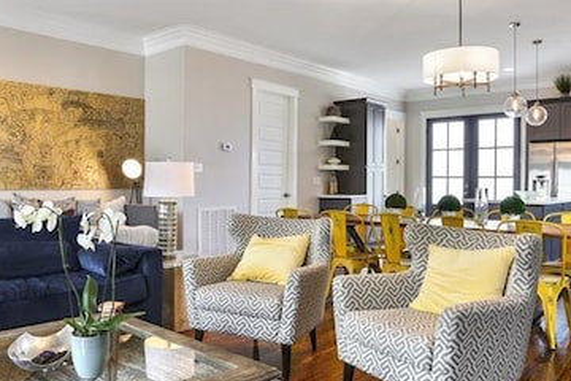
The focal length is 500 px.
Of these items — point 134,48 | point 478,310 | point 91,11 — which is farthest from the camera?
point 134,48

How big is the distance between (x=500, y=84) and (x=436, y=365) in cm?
716

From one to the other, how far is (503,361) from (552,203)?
480 cm

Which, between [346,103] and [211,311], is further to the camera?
[346,103]

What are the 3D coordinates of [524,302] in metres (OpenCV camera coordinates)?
(1.06, 0.50, 2.27)

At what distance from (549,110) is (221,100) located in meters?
4.88

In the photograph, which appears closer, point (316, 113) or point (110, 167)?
point (110, 167)

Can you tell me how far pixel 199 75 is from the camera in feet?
18.4

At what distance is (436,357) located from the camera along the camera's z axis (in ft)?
6.67

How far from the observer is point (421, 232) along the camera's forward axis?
279 centimetres

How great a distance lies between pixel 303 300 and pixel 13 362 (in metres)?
1.46

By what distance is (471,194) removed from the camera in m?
8.66

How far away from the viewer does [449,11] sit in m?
4.87

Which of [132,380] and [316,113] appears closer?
[132,380]

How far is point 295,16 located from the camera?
503cm

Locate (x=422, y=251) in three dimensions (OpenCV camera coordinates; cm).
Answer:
(74, 33, 276)

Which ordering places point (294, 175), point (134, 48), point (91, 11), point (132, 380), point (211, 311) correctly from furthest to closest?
1. point (294, 175)
2. point (134, 48)
3. point (91, 11)
4. point (211, 311)
5. point (132, 380)

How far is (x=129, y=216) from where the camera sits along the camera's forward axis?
525 centimetres

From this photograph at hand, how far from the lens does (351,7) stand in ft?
15.5

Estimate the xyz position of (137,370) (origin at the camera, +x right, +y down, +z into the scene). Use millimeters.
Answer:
(-549, 664, 1831)

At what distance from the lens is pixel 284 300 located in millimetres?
2723

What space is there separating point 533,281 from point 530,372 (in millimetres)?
937

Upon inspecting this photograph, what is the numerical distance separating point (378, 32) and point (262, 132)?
188 cm
